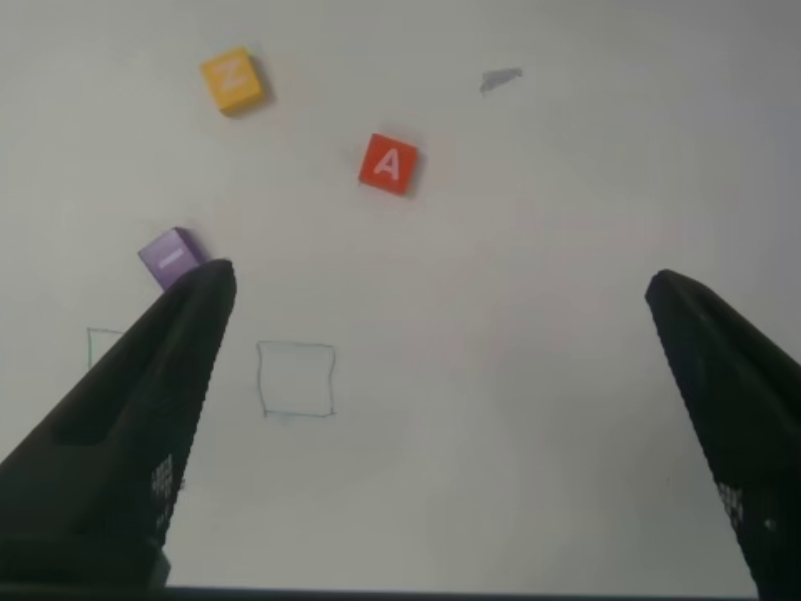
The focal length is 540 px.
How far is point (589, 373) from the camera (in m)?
0.363
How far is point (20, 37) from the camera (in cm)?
33.7
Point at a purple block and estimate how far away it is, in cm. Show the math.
Position in the image: (171, 256)
Edge pixels: (150, 271), (194, 240)
Size in pixels = sqrt((194 - 150)^2 + (271 - 240)^2) = 54 px
True size ≈ 3.3 cm
Distance from the camera = focal length * true size / size in pixels = 540 * 3.3 / 54 = 33.0 cm
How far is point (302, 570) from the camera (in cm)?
36.7
